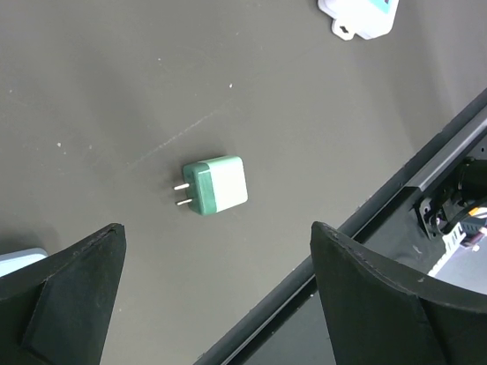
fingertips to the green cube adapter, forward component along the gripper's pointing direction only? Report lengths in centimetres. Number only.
9.6
